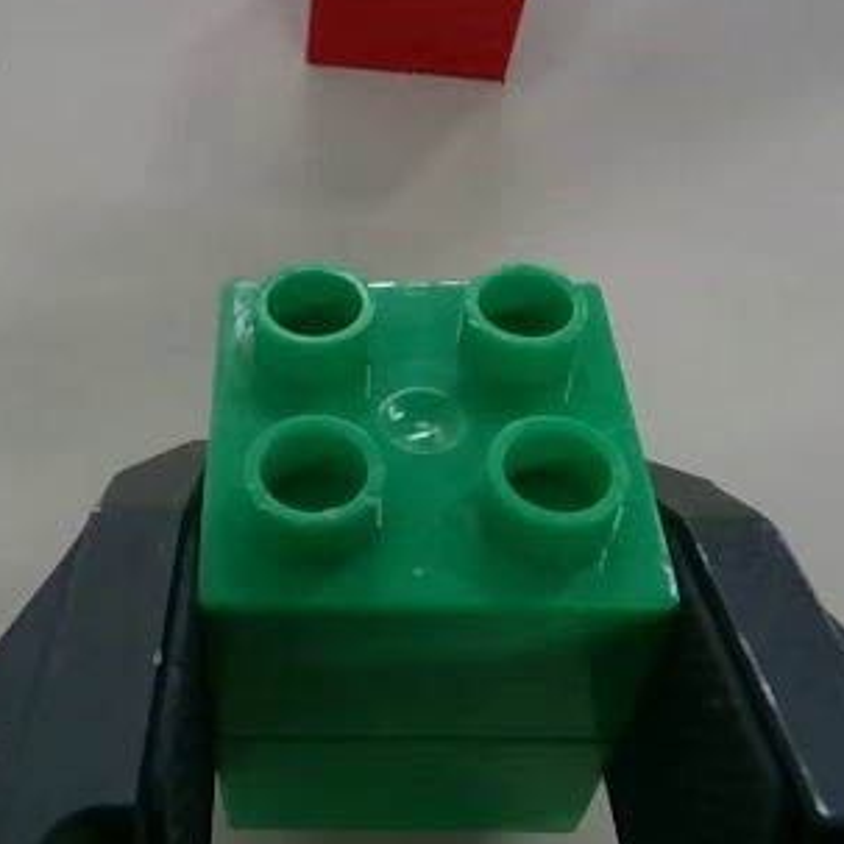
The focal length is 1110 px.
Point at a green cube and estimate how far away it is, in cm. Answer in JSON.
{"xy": [438, 561], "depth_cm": 7.1}
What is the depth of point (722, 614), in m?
0.067
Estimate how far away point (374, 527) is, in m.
0.071
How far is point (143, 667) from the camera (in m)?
0.062
